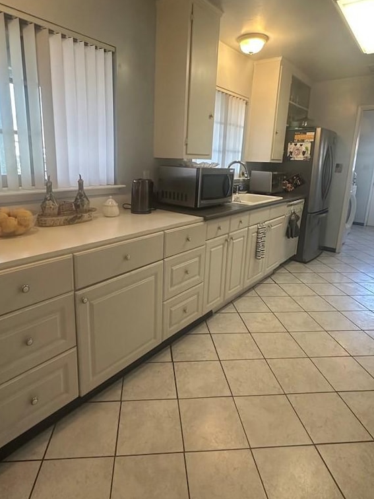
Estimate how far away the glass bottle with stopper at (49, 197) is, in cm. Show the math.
Opposite edges: (49, 176), (49, 216)
Actual size ≈ 23.3 cm
Size in the image = 216 − 176 = 40 px
Focal length ≈ 290 px
Depth = focal length × actual size ÷ size in the image = 290 × 23.3 ÷ 40 = 168.9 cm
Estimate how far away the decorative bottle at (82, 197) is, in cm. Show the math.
Opposite edges: (79, 174), (82, 214)
Actual size ≈ 24.7 cm
Size in the image = √((82 − 79)² + (214 − 174)²) = 40 px
Depth = focal length × actual size ÷ size in the image = 290 × 24.7 ÷ 40 = 179.1 cm
